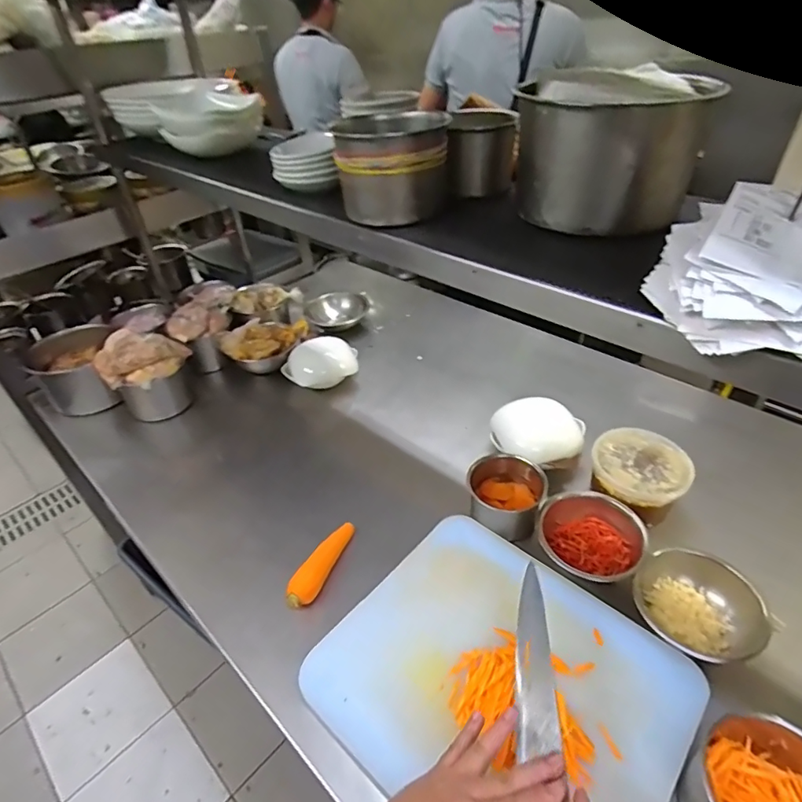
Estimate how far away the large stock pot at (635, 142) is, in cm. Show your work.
Edges: (514, 93), (728, 93)
Physical size: about 22.8 cm
Size in pixels = 728 - 514 = 214 px
Focal length: about 500 px
Distance from the camera = focal length * physical size / size in pixels = 500 * 22.8 / 214 = 53.3 cm
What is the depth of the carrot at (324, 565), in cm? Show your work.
Edges: (347, 522), (291, 606)
Physical size: about 15.4 cm
Size in pixels = sqrt((347 - 291)^2 + (606 - 522)^2) = 101 px
Distance from the camera = focal length * physical size / size in pixels = 500 * 15.4 / 101 = 76.2 cm
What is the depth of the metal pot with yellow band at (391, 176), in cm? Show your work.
Edges: (334, 160), (446, 160)
Physical size: about 13.0 cm
Size in pixels = 446 - 334 = 112 px
Distance from the camera = focal length * physical size / size in pixels = 500 * 13.0 / 112 = 58.0 cm
